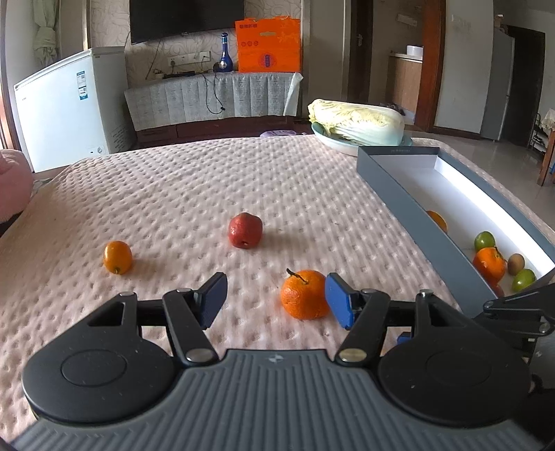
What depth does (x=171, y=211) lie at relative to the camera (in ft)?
1.012

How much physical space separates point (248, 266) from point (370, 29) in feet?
11.789

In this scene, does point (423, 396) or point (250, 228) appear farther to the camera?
point (250, 228)

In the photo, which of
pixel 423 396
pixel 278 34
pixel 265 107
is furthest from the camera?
pixel 265 107

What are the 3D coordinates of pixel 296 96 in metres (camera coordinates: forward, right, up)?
(1.567, 0.123, 0.796)

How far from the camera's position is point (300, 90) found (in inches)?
75.20

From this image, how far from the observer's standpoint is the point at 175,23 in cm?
144.8

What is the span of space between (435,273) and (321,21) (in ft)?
6.955

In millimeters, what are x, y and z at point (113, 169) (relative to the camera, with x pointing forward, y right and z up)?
(416, -310, 91)

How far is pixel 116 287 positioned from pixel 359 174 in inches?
14.07

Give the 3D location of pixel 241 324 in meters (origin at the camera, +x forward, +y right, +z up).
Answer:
(0.185, -0.027, -0.081)

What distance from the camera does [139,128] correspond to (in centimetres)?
160.7

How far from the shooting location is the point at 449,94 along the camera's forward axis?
2002 millimetres

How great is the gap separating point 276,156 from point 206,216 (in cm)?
19.2

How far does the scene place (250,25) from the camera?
127.7 centimetres

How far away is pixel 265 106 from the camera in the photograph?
1623 mm

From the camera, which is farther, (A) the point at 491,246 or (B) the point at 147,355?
(A) the point at 491,246

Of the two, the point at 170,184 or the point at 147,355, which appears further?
the point at 170,184

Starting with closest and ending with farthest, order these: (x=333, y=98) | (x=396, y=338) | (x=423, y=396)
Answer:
(x=423, y=396), (x=396, y=338), (x=333, y=98)

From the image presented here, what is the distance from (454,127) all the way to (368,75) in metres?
1.342

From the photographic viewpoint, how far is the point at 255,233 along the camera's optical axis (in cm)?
24.6

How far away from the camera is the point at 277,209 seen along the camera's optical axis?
311 mm

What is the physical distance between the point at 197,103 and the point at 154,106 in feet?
1.026
